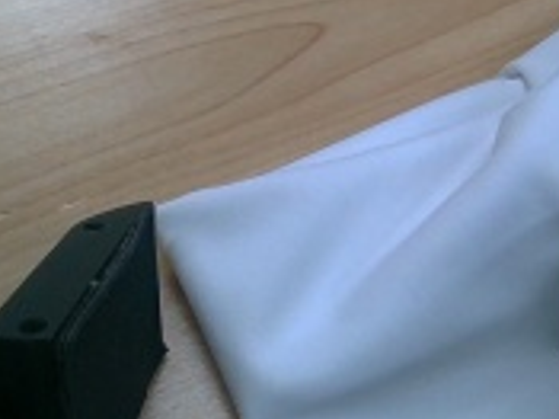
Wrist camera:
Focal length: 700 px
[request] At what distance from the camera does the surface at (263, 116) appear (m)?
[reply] 0.133 m
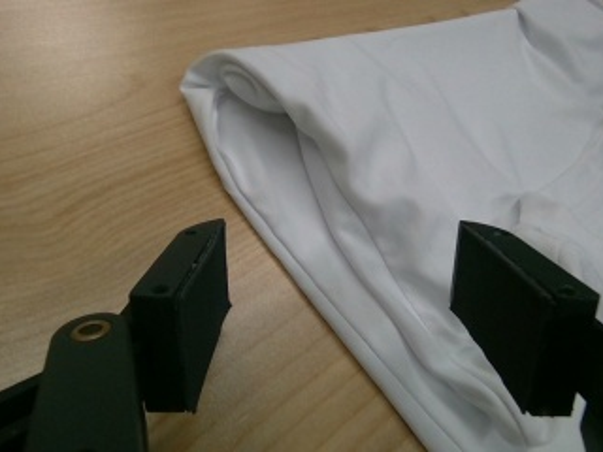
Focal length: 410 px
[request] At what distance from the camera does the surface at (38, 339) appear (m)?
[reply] 0.099 m
